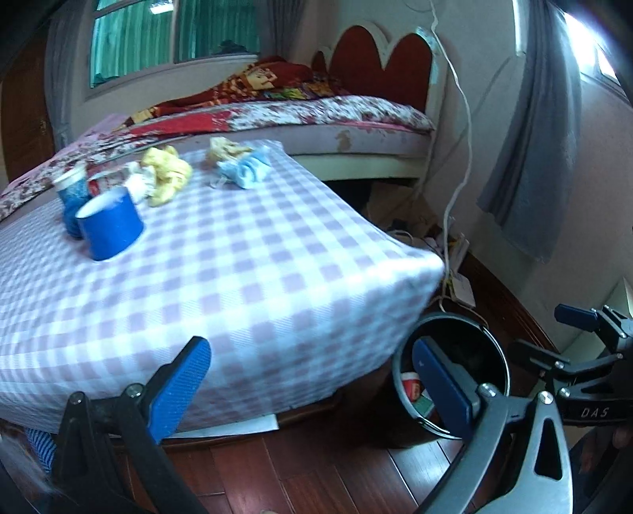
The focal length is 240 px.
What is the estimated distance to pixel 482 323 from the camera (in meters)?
0.665

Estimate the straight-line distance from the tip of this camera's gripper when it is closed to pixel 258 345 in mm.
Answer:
47

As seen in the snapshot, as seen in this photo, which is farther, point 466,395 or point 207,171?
point 207,171

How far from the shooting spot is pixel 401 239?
0.819m

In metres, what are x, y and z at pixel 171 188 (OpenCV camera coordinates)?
(-0.183, -0.108, 0.271)

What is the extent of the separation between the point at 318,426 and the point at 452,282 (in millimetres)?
634

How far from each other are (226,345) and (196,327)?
24 millimetres

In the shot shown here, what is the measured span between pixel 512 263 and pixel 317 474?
90.2cm

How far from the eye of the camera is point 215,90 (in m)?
1.213

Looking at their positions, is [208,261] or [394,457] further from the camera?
[394,457]

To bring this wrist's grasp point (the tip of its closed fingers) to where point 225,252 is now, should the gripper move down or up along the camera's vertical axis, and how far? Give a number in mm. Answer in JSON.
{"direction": "up", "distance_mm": 50}

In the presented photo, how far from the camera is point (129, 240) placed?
0.198 m

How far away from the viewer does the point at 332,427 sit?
0.452m

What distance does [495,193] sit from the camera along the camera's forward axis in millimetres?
539

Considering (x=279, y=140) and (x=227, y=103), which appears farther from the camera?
(x=227, y=103)

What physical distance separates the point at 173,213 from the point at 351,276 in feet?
0.714

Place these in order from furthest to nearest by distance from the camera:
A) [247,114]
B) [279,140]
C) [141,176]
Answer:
1. [279,140]
2. [247,114]
3. [141,176]

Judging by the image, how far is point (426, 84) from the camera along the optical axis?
704 mm

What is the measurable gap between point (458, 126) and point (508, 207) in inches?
17.39

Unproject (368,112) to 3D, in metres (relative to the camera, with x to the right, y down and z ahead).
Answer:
(0.206, -0.550, 0.697)

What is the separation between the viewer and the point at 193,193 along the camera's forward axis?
11.48 inches

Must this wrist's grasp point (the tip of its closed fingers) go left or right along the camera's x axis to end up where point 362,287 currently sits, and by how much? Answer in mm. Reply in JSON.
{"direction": "right", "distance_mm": 40}

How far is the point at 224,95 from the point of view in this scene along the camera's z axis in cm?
114.6

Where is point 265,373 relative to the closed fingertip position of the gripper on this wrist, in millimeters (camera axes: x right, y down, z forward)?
(-36, 53, 59)

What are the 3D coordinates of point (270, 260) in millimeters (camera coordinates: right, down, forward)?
(-30, -7, 185)

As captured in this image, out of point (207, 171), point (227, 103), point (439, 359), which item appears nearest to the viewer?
point (439, 359)

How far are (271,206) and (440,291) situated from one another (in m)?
0.722
